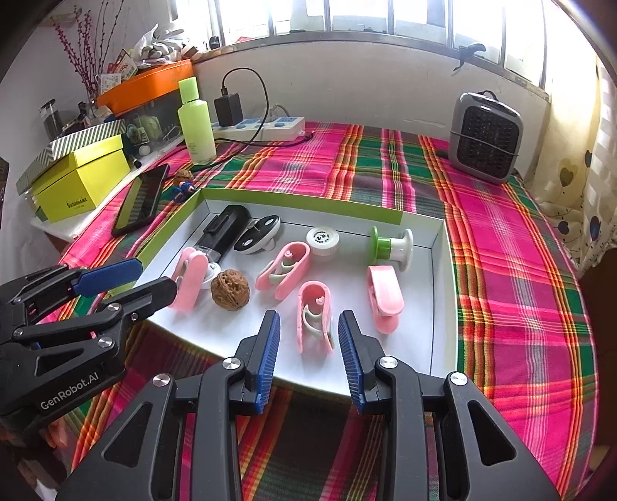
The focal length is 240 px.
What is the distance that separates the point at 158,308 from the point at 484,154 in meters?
0.420

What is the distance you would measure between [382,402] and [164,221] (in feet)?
0.960

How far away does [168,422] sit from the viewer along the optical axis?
5.0 cm

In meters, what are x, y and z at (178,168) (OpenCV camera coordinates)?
(-0.225, -0.158, 0.353)

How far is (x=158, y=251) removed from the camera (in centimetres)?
18.6

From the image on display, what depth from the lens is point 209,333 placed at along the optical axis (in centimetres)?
15.8

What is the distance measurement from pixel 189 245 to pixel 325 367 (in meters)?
0.173

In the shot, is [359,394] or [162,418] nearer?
[162,418]

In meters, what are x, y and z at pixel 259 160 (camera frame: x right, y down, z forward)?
(-0.069, -0.144, 0.323)

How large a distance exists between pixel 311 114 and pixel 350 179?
352mm

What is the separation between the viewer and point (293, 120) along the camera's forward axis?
394 millimetres

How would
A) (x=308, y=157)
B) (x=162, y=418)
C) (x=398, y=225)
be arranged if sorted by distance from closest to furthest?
1. (x=162, y=418)
2. (x=398, y=225)
3. (x=308, y=157)

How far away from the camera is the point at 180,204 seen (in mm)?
274

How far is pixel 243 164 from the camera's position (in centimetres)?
31.9

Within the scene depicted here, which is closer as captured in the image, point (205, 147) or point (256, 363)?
point (256, 363)

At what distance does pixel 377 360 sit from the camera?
0.259ft

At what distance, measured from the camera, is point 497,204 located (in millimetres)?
245

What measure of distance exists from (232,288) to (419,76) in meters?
0.555

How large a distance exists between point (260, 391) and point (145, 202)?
319mm

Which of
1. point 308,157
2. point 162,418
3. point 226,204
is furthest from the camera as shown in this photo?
point 308,157

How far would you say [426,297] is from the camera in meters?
0.165

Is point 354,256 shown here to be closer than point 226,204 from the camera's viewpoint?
Yes

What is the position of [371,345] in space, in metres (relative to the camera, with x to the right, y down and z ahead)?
(0.026, 0.035, 0.089)
